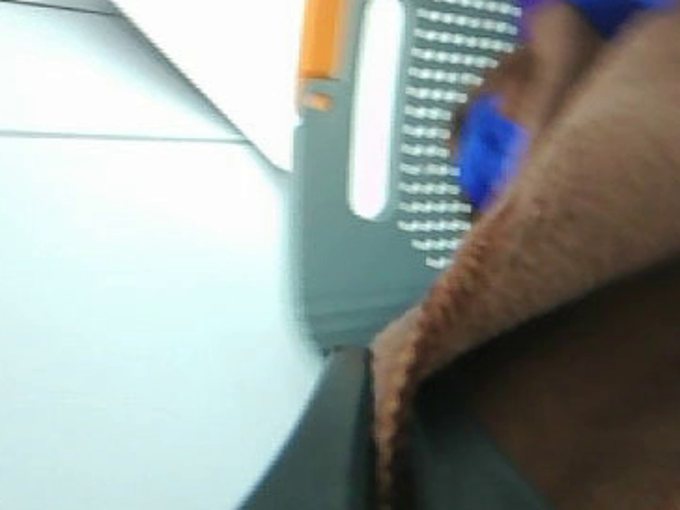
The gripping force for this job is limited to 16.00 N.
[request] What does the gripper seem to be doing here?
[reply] It seems to be handling the fuzzy brown object beside the grey container.
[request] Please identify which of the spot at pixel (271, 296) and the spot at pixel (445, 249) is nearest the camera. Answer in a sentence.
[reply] When the spot at pixel (271, 296) and the spot at pixel (445, 249) are compared by distance to the camera, the closer is the spot at pixel (445, 249).
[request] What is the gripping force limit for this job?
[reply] 16.00 N
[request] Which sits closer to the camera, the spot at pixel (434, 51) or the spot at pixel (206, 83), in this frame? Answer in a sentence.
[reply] Of the spot at pixel (434, 51) and the spot at pixel (206, 83), the lower depth value goes to the spot at pixel (434, 51).
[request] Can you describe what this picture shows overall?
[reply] A blurry close-up shows a grey plastic item with rows of small holes and a long slot, resting on a pale surface with thin dark lines. A fuzzy brown object fills much of the right side, with bright blue patches behind it. There is also an orange piece near the top and a dark gripper at the bottom.
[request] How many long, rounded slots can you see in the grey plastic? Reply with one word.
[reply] One
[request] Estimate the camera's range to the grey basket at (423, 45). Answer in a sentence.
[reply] In this image, the depth of the grey basket at (423, 45) is roughly 47.6 cm.
